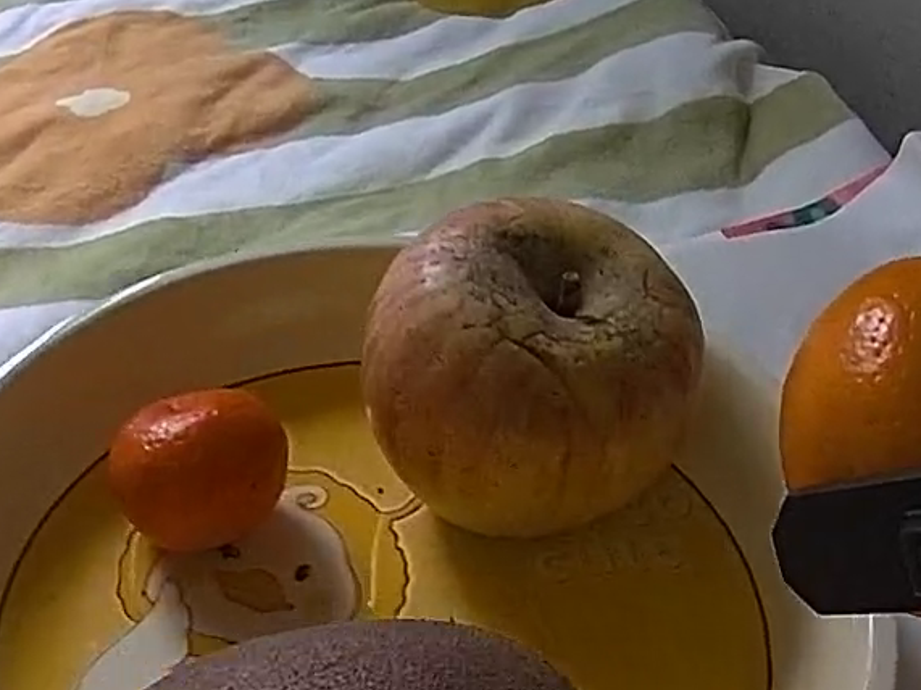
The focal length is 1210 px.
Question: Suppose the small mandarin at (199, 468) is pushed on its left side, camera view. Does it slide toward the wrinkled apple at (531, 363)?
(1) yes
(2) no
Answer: 1

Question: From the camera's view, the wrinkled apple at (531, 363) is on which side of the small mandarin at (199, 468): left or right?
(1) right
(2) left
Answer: 1

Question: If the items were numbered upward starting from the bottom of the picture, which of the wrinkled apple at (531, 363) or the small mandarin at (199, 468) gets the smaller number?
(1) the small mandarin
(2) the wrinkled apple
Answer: 1

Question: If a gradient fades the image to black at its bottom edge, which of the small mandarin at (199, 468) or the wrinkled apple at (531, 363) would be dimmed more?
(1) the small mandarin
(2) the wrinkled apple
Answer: 1

